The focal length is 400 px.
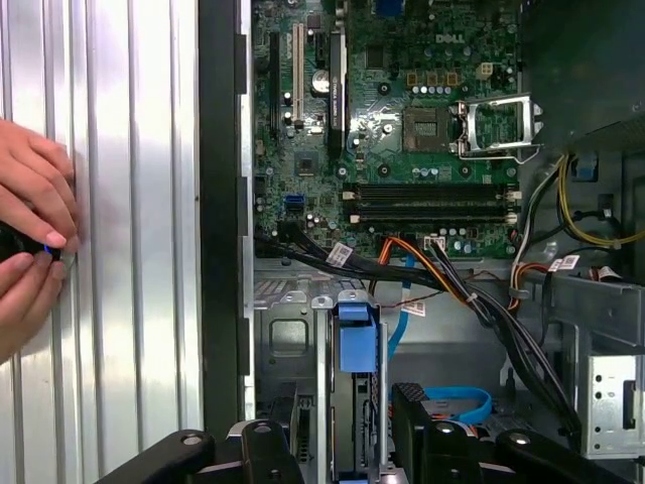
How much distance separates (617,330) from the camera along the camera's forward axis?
250mm

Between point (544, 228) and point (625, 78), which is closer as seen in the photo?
point (625, 78)

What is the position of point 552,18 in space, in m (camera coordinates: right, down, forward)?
(0.193, -0.189, 0.328)

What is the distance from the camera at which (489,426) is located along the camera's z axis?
35.5cm

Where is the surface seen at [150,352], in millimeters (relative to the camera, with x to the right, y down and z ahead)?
(-165, 103, 388)

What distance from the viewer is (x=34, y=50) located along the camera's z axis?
0.380 m

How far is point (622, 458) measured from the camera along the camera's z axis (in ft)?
0.797

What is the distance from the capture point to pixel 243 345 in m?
0.218

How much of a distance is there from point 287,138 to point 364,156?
0.236 feet

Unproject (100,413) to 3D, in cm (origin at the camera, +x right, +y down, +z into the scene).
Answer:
(-21.6, 16.5, 38.9)

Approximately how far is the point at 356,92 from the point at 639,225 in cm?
28.9

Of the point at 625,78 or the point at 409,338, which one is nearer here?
the point at 625,78

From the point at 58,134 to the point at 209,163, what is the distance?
268mm

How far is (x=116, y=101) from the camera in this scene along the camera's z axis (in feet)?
1.255

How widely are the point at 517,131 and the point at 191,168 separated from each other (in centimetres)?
30.8

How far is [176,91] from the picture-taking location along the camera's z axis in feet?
1.256

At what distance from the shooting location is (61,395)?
1.276ft

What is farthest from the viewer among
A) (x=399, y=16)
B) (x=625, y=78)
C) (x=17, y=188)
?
(x=399, y=16)

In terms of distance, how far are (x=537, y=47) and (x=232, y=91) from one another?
294 mm

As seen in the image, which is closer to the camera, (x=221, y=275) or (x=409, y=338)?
(x=221, y=275)

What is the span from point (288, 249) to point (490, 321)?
0.550 feet

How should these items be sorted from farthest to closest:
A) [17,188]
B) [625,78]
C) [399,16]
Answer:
[399,16] → [17,188] → [625,78]

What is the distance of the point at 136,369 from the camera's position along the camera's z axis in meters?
0.389
